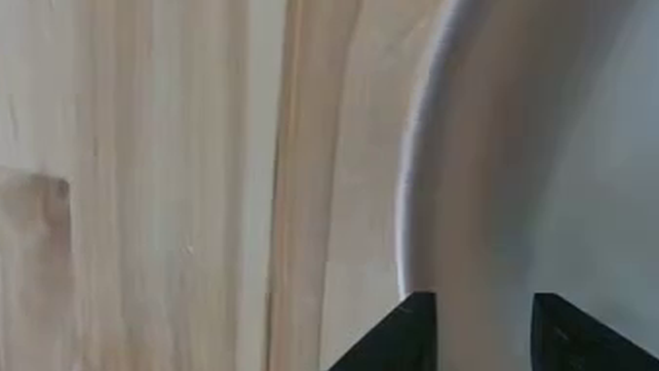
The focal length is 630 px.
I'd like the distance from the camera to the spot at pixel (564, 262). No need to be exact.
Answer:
Depth: 11 cm.
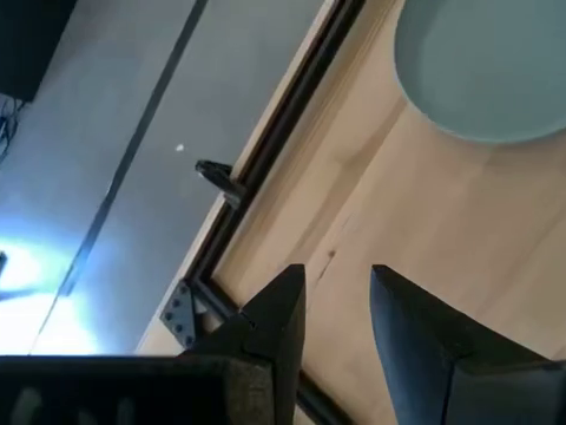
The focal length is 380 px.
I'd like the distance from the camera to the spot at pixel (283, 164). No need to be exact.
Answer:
Depth: 42 cm.
